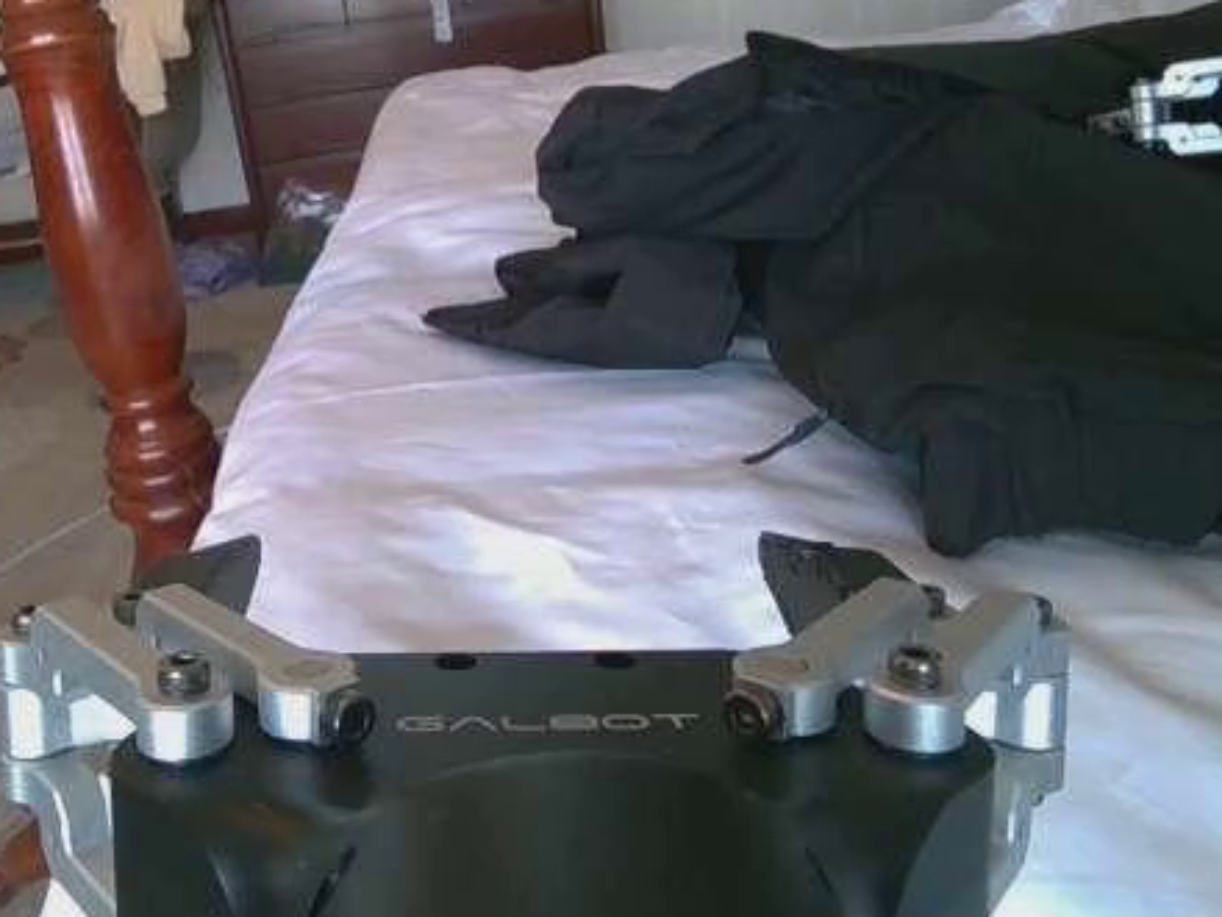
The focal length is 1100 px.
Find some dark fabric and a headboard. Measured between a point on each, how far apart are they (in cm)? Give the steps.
Dark fabric: pixel (1056, 312), depth ≈ 41.0 cm
Headboard: pixel (106, 243), depth ≈ 84.3 cm
Gap across the image ≈ 49.8 cm
Depth gap = 84.3 - 41.0 = 43.3 cm
Straight-line distance = √(gap across the image² + depth gap²) = √(49.8² + 43.3²) = 66.0 cm
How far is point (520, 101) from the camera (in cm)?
154.9
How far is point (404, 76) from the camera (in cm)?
335.7
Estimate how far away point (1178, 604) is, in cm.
35.4
